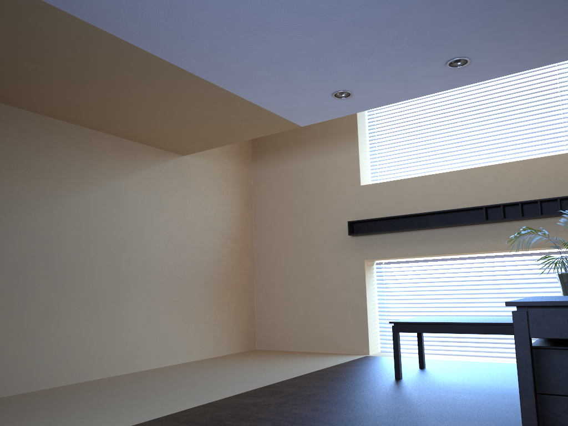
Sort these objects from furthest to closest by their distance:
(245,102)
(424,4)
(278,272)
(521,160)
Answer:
(278,272), (521,160), (245,102), (424,4)

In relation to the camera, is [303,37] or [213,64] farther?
[213,64]

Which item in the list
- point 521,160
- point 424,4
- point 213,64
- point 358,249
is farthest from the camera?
point 358,249

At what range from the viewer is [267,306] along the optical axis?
8.31 metres

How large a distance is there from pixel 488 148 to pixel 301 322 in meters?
3.84

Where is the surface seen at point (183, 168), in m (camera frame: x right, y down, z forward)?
(-1.51, -0.86, 7.35)

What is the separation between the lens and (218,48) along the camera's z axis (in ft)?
13.7

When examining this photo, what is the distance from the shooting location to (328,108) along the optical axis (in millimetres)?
5635

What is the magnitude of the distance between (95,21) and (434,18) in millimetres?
2589

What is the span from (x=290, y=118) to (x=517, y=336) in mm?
4311

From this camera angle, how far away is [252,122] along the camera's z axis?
6.04 meters

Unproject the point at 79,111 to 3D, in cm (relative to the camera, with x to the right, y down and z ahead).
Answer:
(-229, -128, 550)

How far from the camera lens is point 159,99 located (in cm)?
523

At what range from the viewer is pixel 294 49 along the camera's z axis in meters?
4.23

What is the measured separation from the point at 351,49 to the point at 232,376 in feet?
12.4

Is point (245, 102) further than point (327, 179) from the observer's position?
No

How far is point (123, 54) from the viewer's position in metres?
4.23

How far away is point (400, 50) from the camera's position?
4.31m

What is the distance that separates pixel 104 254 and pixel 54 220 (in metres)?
0.76

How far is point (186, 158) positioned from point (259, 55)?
3.38 metres

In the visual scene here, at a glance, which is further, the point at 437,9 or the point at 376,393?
the point at 376,393

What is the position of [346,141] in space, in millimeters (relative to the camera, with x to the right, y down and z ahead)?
(984, -1337, 7754)

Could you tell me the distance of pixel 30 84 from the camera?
475cm
